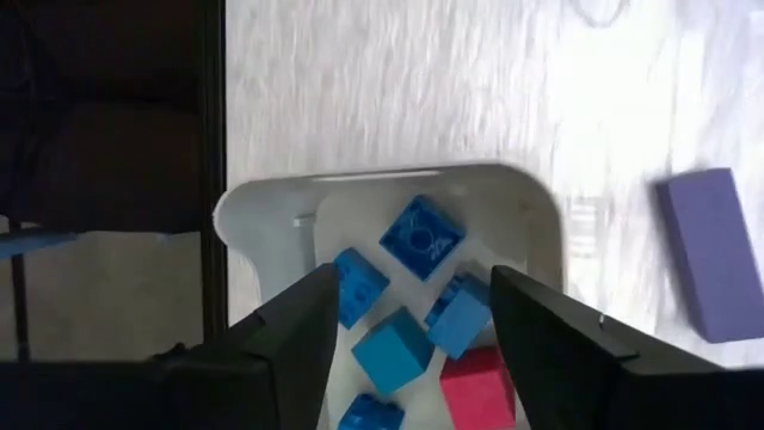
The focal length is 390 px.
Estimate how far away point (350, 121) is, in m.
0.23
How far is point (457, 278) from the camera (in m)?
0.20
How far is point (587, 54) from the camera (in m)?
0.19
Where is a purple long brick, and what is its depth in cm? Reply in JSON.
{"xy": [716, 252], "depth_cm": 16.9}
